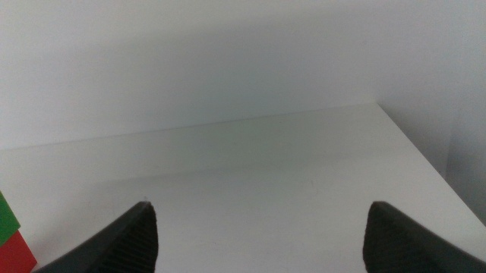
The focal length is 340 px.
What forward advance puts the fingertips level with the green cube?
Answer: 19.4cm
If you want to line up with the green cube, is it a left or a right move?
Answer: left
